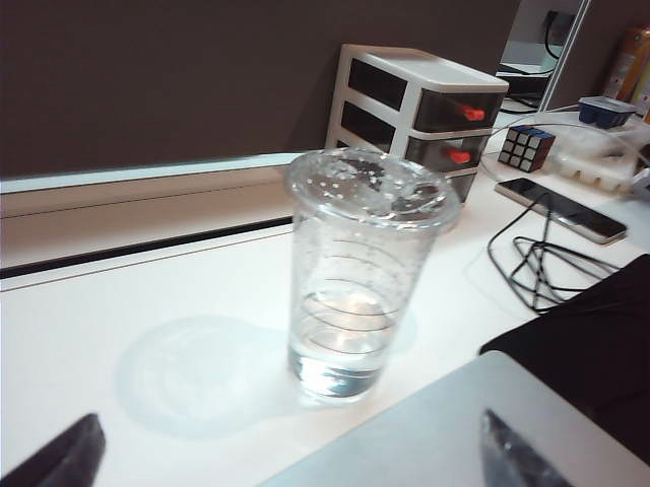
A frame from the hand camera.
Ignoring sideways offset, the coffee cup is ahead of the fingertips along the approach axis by 13cm.
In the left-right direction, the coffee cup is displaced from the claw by 2cm right.
